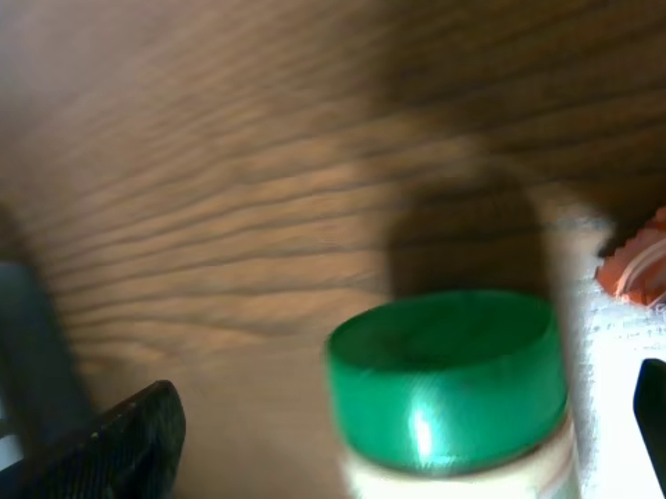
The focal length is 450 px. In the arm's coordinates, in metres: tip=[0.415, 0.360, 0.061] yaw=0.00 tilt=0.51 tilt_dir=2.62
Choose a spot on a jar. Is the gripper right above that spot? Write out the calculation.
Jar: at (448, 387)
Going straight down, the gripper lands at: (406, 401)
Gap right in the picture ≈ 0.009 m
Gap up in the picture ≈ 0.004 m
Picture right, in the arm's axes = (cos(yaw), sin(yaw)) = (cos(0.00), sin(0.00)) = (1.000, 0.000)
Picture up, in the arm's axes = (-sin(yaw), cos(yaw)) = (0.000, 1.000)
Move = gap right · picture right + gap up · picture up = 0.009 · (1.000, 0.000) + 0.004 · (0.000, 1.000) = (0.009, 0.004) m
Goal = tip + move = (0.415, 0.360) + (0.009, 0.004) = (0.424, 0.364) m
Length of the move = √(0.009² + 0.004²) = 0.010 m
Lined up (within 0.02 m)? 0.010 < 0.02, so yes
